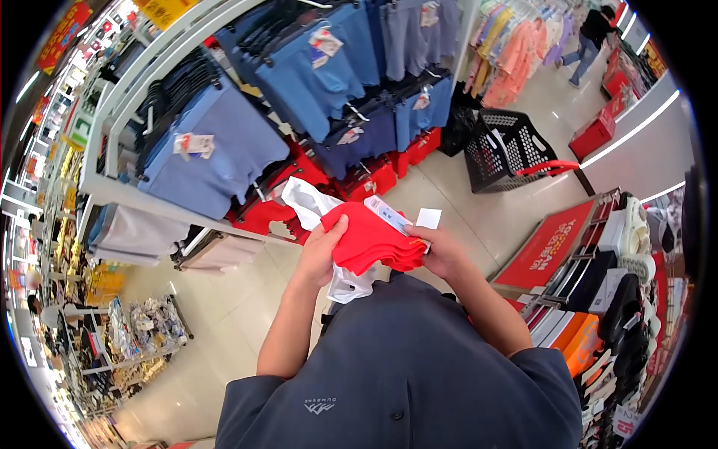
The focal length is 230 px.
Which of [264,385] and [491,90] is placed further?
[491,90]

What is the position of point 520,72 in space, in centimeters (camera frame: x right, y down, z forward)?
(86.0, -75.4, 72.0)

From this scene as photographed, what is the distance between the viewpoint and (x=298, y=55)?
389 millimetres

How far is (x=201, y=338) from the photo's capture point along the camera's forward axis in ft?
4.83

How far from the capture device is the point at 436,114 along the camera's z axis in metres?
0.89

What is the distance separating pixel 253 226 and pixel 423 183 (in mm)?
1128

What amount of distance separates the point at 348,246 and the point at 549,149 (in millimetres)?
1243

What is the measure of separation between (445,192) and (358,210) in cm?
129.6

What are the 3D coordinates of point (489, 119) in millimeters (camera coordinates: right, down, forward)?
(825, -603, 1063)

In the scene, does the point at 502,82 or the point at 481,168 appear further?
the point at 481,168

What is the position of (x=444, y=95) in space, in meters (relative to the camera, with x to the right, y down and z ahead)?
(0.391, -0.518, 0.772)

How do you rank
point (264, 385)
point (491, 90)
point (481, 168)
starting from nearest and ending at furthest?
point (264, 385) < point (491, 90) < point (481, 168)

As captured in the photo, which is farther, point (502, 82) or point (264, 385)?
point (502, 82)

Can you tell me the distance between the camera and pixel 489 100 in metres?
0.98

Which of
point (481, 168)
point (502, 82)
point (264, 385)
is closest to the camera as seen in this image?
point (264, 385)

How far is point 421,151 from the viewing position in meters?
1.21

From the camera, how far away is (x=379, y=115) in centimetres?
71.1

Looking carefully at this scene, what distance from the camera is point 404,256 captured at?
35.8cm

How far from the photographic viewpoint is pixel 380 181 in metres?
1.17

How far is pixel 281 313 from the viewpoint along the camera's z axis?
352 mm

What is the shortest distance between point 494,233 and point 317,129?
1.37 m

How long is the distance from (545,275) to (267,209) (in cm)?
121.9

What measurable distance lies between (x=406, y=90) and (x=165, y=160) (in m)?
0.76
